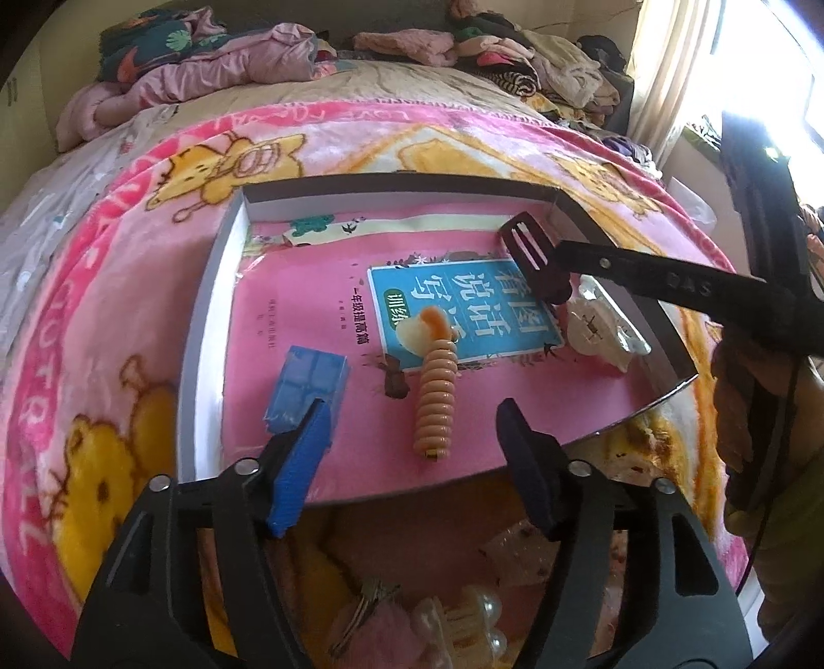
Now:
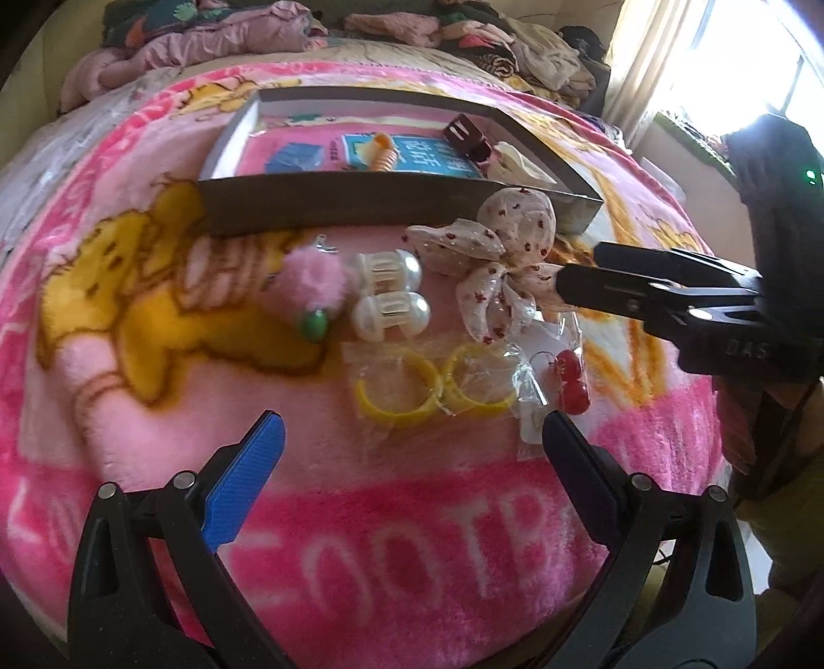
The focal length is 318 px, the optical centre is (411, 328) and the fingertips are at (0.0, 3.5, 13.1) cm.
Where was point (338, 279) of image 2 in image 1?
[414, 655]
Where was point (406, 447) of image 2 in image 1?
out of view
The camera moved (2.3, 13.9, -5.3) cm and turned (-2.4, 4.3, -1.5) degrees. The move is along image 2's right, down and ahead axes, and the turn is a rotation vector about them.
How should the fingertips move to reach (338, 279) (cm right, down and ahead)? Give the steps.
Match in image 1: (414, 655)
Lens distortion: too large to triangulate
Depth ~ 12.8 cm
Right of the camera = (x - centre x) * depth / focal length = (338 - 411) * 12.8 / 318 = -2.9 cm
Down from the camera = (y - centre y) * depth / focal length = (279 - 328) * 12.8 / 318 = -2.0 cm
From the fingertips = (right, down, depth) - fingertips = (-2.9, -2.0, 12.8) - (0.0, 3.5, 13.1) = (-2.9, -5.5, -0.3) cm
Between the fingers? no
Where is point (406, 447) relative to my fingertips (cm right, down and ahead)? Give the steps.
Match in image 1: out of view, so can't triangulate
Depth ~ 12.7 cm
Right of the camera ~ -0.2 cm
Down from the camera ~ 5.0 cm
From the fingertips = (right, down, depth) - fingertips = (-0.2, 5.0, 12.7) - (0.0, 3.5, 13.1) = (-0.2, 1.5, -0.4) cm
Between the fingers? maybe
